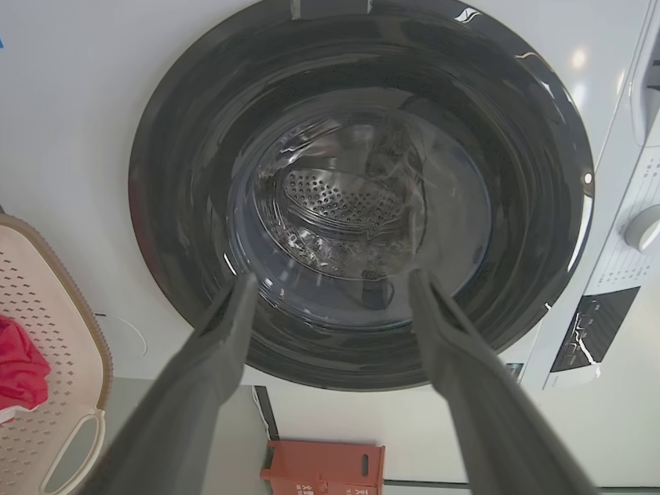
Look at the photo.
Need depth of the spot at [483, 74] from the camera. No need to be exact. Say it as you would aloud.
fourteen inches
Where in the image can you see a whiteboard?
not visible
